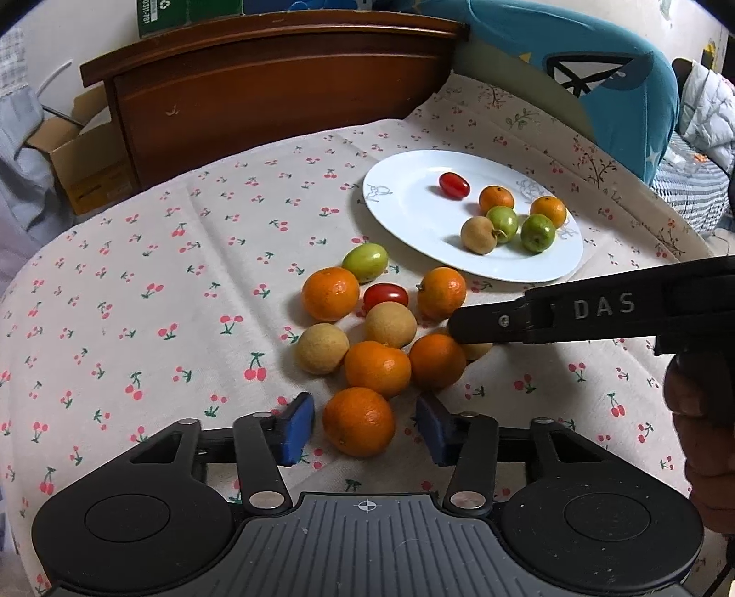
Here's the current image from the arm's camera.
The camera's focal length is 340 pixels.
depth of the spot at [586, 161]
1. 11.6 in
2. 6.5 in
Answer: 1.
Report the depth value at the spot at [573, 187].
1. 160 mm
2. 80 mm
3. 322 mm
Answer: 3.
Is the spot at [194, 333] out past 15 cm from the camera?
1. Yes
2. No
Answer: 1.
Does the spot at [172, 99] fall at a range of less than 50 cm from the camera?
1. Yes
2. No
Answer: 1.
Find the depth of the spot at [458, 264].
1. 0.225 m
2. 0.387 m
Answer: 1.
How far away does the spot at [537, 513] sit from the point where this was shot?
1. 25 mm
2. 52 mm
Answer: 2.
